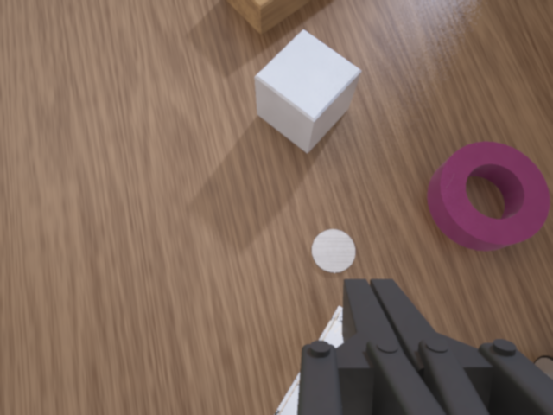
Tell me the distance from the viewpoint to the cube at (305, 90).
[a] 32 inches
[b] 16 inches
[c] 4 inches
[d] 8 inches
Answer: d
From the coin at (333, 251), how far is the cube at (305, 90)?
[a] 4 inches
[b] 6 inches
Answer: a
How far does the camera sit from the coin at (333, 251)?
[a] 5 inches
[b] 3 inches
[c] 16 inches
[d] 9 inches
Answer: d
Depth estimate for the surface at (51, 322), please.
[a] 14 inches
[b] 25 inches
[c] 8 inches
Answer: c
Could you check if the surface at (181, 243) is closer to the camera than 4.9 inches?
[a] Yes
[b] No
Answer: b
